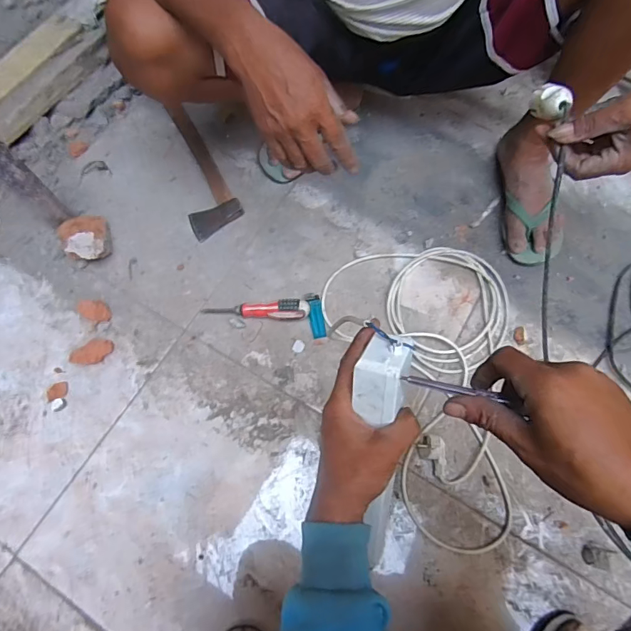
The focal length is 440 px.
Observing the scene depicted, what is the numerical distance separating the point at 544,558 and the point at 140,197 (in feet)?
2.928

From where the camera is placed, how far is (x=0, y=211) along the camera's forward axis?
0.831 metres

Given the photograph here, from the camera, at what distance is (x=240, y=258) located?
78.0 centimetres

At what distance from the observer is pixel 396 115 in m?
0.868

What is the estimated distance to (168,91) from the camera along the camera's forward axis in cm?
57.5

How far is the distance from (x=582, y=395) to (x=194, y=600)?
0.582 metres

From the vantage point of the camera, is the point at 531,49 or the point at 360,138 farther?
the point at 360,138

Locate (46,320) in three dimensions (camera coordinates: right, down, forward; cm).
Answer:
(-46.2, 0.8, 74.8)

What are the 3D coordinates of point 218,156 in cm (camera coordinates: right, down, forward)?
(-19.0, -31.2, 85.9)

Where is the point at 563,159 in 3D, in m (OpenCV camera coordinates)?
(0.267, -0.167, 0.468)

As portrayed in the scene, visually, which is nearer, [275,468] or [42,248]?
[275,468]

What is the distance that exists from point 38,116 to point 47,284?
35.9 centimetres

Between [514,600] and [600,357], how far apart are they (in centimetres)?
38.2

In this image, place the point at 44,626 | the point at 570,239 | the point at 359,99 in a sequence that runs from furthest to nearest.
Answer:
the point at 359,99
the point at 570,239
the point at 44,626

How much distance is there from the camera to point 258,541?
0.624m

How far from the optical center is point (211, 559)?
61.6 cm

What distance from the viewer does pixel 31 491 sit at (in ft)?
2.145

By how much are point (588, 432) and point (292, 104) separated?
0.400m

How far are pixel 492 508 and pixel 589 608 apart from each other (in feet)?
0.545

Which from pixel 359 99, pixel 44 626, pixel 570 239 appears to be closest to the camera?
pixel 44 626

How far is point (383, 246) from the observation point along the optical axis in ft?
2.595

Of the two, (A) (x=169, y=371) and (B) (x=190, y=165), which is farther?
(B) (x=190, y=165)

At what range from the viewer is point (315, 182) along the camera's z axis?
2.740 feet
